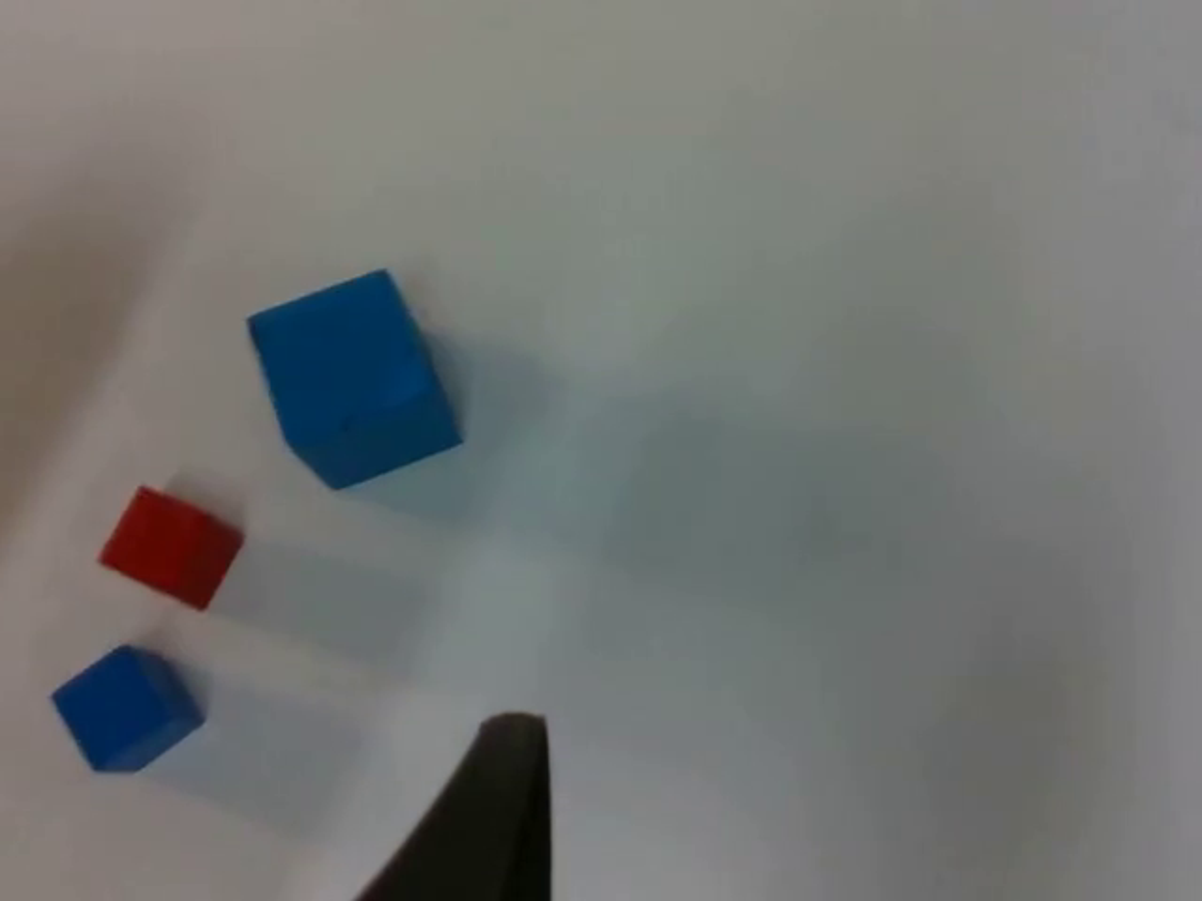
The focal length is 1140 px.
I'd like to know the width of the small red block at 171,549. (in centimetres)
~3.9 cm
